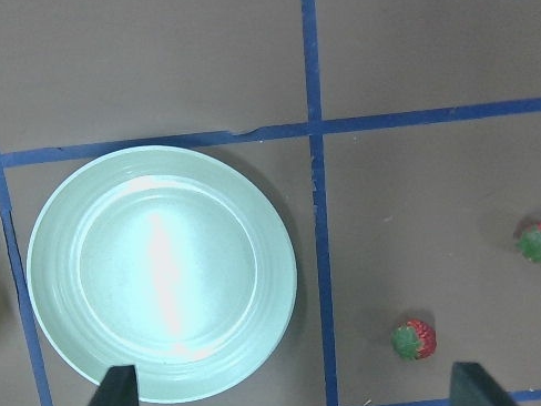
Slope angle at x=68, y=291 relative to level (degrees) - 22°
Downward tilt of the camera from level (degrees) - 80°
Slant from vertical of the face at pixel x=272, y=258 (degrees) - 66°
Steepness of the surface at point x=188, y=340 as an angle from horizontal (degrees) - 5°
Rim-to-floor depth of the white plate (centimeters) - 1.8 centimeters
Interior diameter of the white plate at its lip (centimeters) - 18.8 centimeters
